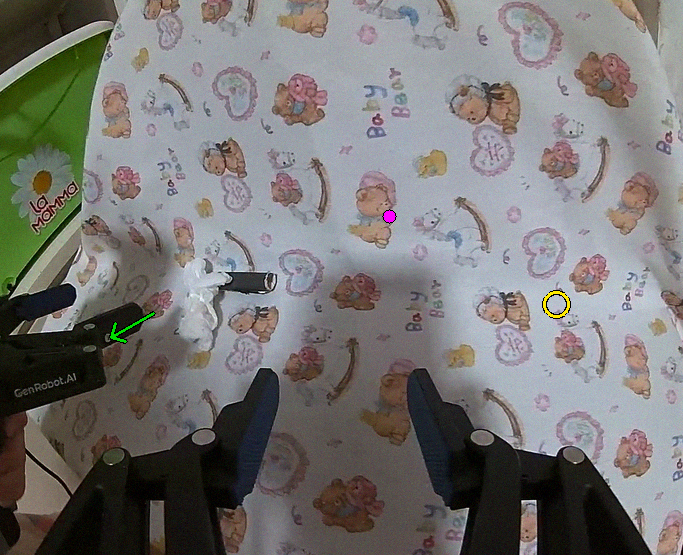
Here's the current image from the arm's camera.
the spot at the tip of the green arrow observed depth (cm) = 14
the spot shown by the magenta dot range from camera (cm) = 19
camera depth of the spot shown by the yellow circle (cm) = 18
